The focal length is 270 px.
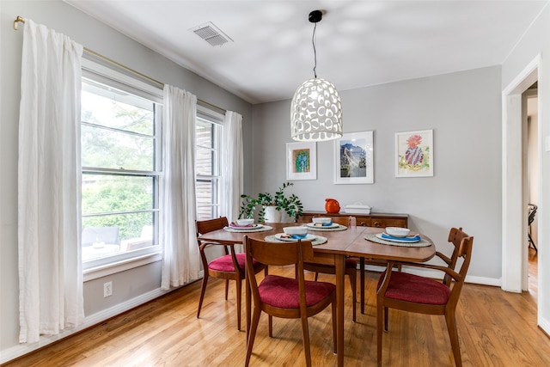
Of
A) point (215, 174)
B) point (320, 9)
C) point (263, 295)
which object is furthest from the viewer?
point (215, 174)

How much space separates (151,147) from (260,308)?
2.02 metres

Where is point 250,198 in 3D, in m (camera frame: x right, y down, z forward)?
(-0.38, 0.23, 4.17)

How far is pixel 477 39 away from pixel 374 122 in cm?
136

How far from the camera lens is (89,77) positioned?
2162 millimetres

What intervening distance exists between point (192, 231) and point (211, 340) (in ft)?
4.15

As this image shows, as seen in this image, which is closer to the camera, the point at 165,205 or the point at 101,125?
the point at 101,125

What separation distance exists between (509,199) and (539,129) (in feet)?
3.22

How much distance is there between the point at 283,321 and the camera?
7.34 feet

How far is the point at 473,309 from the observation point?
2.46 m

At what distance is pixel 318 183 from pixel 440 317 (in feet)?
7.20

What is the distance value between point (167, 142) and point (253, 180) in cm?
193

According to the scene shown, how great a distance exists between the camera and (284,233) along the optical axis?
201cm

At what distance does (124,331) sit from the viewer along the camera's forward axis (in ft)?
6.90

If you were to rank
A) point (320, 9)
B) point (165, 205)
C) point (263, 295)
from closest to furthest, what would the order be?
point (263, 295), point (320, 9), point (165, 205)

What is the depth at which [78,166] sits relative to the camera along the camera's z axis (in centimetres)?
201

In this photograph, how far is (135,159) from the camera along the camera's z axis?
261 centimetres

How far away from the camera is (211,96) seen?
3.52 m

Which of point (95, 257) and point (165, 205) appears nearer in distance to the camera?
point (95, 257)

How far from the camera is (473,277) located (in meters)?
3.15

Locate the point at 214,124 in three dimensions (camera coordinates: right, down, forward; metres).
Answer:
(-0.84, -0.82, 3.68)

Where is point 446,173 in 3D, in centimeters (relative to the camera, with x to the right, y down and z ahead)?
(211, -13, 327)

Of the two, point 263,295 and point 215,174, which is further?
point 215,174
